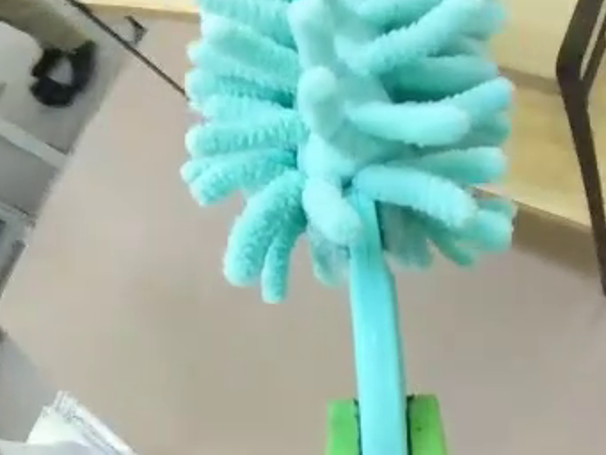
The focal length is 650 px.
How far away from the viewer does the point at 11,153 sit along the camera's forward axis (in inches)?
101.29

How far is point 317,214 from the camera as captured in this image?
12.6 centimetres

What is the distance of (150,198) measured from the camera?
33.01 inches

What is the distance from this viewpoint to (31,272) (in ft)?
3.024

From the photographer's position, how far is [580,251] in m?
0.545

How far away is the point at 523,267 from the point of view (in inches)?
22.31

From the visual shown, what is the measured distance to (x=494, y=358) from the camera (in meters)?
0.551

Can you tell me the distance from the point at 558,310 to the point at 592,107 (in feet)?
0.658

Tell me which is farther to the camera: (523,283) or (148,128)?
(148,128)

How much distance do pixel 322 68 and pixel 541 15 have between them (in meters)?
0.184

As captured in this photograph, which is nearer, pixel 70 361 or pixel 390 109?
pixel 390 109

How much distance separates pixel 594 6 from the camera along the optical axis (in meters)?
0.251

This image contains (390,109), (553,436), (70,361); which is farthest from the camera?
(70,361)

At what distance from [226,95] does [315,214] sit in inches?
1.37

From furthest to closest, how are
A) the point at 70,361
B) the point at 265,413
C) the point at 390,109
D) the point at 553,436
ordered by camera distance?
1. the point at 70,361
2. the point at 265,413
3. the point at 553,436
4. the point at 390,109

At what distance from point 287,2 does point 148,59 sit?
893mm

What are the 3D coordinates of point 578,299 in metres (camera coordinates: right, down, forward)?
(0.242, 0.061, 0.531)

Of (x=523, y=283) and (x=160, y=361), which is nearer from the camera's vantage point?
(x=523, y=283)

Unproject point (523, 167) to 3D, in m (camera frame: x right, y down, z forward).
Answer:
(0.151, -0.042, 0.425)

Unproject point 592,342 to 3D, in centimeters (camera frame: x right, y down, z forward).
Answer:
(24.9, 9.6, 51.2)

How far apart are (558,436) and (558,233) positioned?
0.182 meters

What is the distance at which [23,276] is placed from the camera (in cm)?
92.9

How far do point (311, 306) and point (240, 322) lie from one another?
0.088 metres
